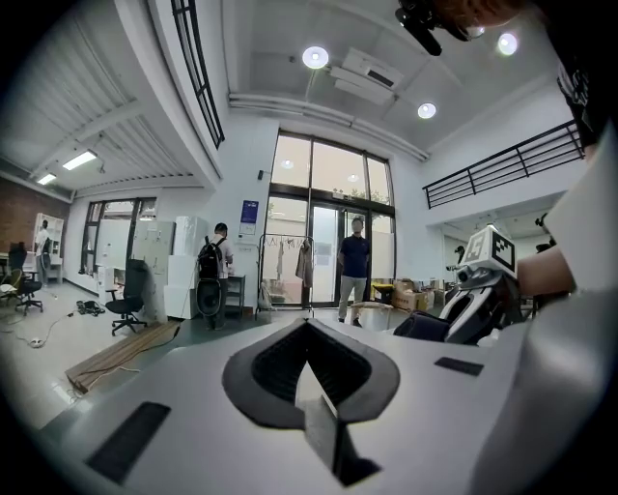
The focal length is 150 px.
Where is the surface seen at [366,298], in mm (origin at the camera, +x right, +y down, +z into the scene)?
(1504, 1214, 3235)

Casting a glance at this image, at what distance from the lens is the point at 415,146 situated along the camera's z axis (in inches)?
124.82

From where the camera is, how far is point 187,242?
190.4 cm

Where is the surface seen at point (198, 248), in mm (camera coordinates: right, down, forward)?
(-1679, 20, 2039)

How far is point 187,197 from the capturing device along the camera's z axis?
2260mm

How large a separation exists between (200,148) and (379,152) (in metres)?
4.33

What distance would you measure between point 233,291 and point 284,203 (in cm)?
195.1

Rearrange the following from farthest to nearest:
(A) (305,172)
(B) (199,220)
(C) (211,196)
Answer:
(A) (305,172), (C) (211,196), (B) (199,220)

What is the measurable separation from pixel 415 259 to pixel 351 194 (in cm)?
240.3

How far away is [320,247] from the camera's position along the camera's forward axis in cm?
308.9

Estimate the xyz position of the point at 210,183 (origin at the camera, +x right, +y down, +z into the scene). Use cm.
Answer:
(-159.5, -111.3, 215.0)

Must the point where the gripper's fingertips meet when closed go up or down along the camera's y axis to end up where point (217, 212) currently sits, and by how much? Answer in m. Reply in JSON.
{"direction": "up", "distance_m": 0.698}

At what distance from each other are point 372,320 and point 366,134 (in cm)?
445.2

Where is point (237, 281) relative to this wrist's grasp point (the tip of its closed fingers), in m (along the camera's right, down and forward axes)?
(-1.031, 0.472, 1.992)

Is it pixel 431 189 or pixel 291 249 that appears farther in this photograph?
pixel 431 189

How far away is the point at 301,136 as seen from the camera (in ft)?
10.44

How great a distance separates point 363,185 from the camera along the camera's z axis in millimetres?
3453

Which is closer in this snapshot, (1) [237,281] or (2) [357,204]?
(1) [237,281]

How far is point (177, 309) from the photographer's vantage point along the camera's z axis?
1.69 metres

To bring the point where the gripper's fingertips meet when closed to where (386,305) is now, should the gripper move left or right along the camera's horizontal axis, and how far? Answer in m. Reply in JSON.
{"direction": "right", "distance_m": 0.727}

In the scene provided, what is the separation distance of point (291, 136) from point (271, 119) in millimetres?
637

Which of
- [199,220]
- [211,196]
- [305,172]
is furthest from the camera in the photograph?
[305,172]

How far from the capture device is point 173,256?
1.78 metres

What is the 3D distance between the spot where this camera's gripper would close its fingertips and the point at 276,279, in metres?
2.80

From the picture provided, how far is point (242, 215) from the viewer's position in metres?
2.50

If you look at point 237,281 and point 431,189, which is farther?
point 431,189

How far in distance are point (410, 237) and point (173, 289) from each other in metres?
5.08
